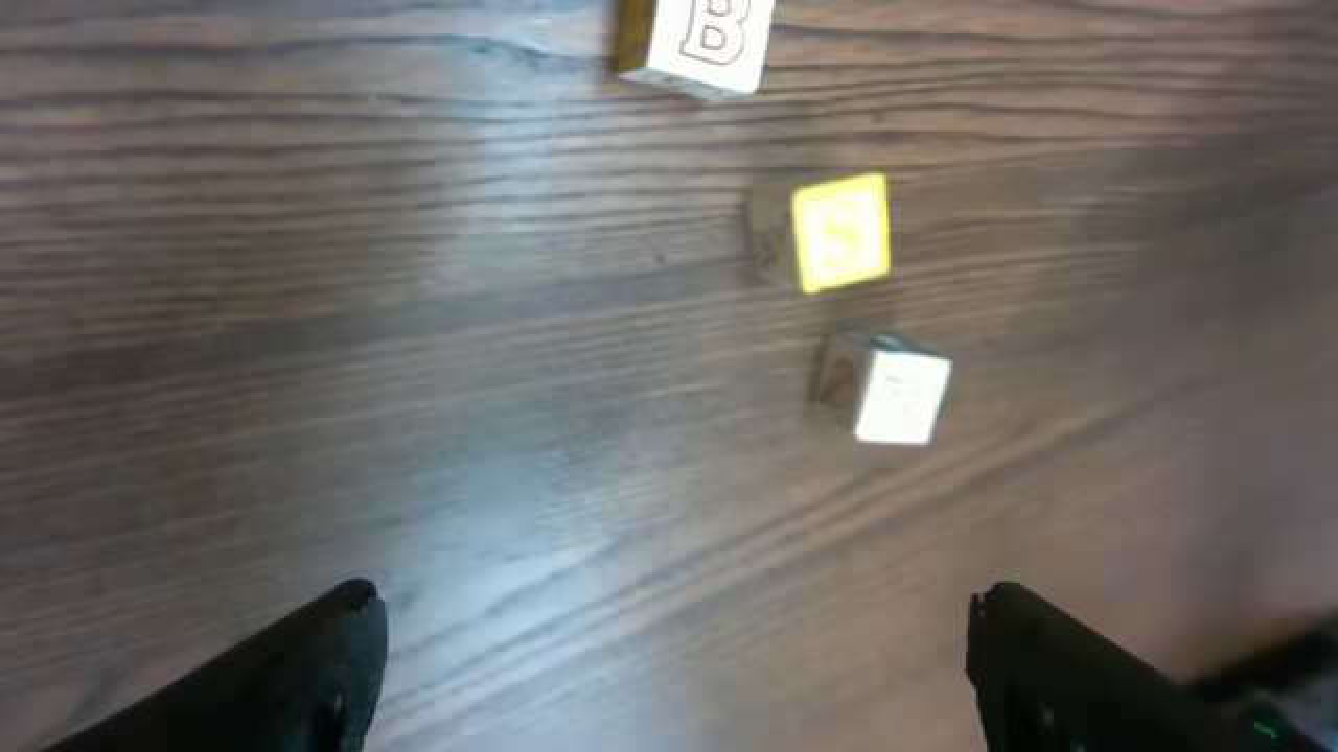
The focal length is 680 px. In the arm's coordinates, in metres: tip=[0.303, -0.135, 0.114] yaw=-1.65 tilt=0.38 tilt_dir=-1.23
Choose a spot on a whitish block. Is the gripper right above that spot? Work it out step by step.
Whitish block: at (885, 379)
Where the gripper would land: (528, 371)
Offset right in the image ≈ 0.108 m
Offset up in the image ≈ -0.003 m
Image right, in the arm's axes = (cos(yaw), sin(yaw)) = (cos(-1.65), sin(-1.65)) = (-0.079, -0.997)
Image up, in the arm's axes = (-sin(yaw), cos(yaw)) = (0.997, -0.079)
Move = offset right × image right + offset up × image up = 0.108 × (-0.079, -0.997) + (-0.003) × (0.997, -0.079) = (-0.012, -0.107) m
New position = tip + move = (0.303, -0.135) + (-0.012, -0.107) = (0.291, -0.242) m
Distance to move = √((-0.012)² + (-0.107)²) = 0.108 m
Lined up (within 0.02 m)? 0.108 ≥ 0.02, so no
